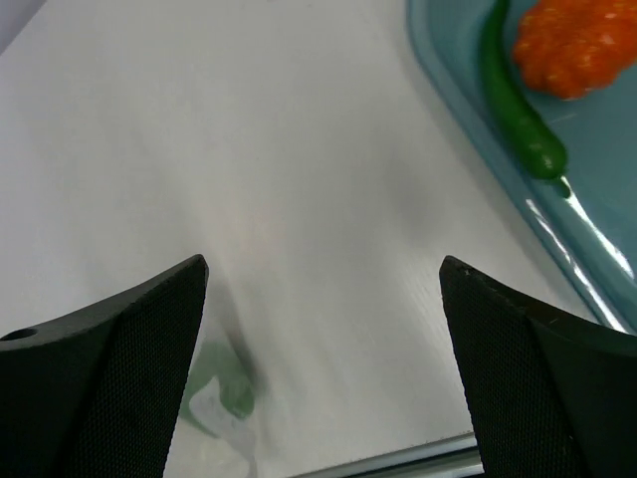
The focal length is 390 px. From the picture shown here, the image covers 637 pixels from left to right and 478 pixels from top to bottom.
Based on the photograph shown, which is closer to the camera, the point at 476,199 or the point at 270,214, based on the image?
the point at 476,199

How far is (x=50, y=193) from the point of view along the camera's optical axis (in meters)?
0.570

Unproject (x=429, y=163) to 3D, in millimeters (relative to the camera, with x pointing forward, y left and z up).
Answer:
(363, -99, 73)

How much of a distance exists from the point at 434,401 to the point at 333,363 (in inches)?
4.13

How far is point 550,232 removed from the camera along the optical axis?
1.066 feet

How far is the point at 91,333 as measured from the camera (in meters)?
0.084

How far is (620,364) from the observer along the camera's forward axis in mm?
62

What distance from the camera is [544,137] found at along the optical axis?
0.985ft

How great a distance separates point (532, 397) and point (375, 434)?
13.62 inches

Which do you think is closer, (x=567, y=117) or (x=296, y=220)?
(x=567, y=117)

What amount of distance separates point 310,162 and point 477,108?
6.61 inches

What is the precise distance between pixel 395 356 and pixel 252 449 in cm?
21.1

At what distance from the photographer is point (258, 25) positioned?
0.429m

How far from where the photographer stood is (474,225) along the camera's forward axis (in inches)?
13.79

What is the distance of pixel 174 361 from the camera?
12.3cm

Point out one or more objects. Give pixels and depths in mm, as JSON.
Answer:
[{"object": "thin chili", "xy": [513, 95], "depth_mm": 312}]

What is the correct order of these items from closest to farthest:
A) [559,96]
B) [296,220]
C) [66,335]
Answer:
[66,335] → [559,96] → [296,220]

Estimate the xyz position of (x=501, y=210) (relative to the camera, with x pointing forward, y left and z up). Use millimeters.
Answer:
(341, -157, 27)
